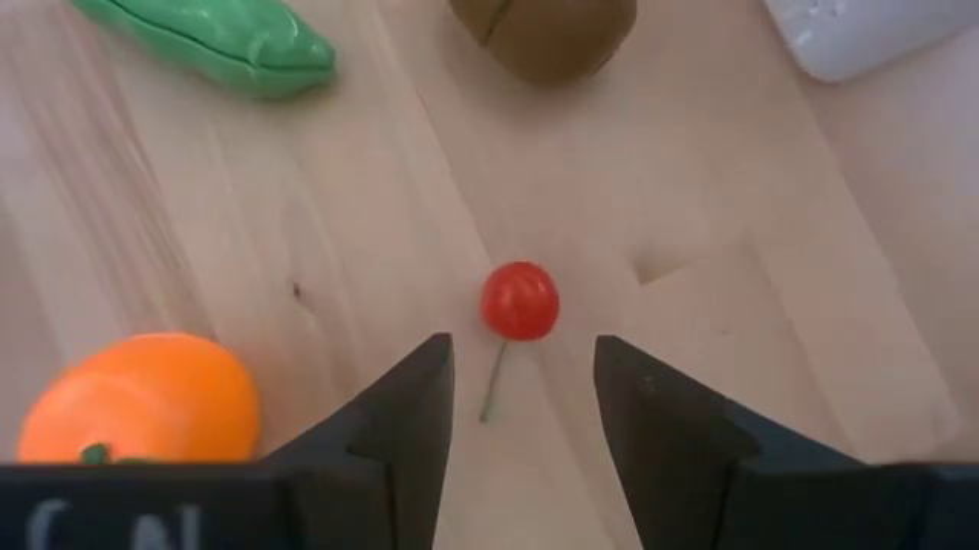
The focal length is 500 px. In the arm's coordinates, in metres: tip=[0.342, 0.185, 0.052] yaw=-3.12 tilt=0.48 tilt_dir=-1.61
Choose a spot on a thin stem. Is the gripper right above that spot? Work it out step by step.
Thin stem: at (497, 365)
Going straight down, the gripper lands at: (511, 347)
Gap right in the image ≈ -0.004 m
Gap up in the image ≈ -0.006 m
Image right, in the arm's axes = (cos(yaw), sin(yaw)) = (cos(-3.12), sin(-3.12)) = (-1.000, -0.022)
Image up, in the arm's axes = (-sin(yaw), cos(yaw)) = (0.022, -1.000)
Move = gap right × image right + gap up × image up = -0.004 × (-1.000, -0.022) + (-0.006) × (0.022, -1.000) = (0.004, 0.006) m
Goal = tip + move = (0.342, 0.185) + (0.004, 0.006) = (0.346, 0.191) m
Length of the move = √(0.004² + 0.006²) = 0.007 m
Lined up (within 0.02 m)? 0.007 < 0.02, so yes
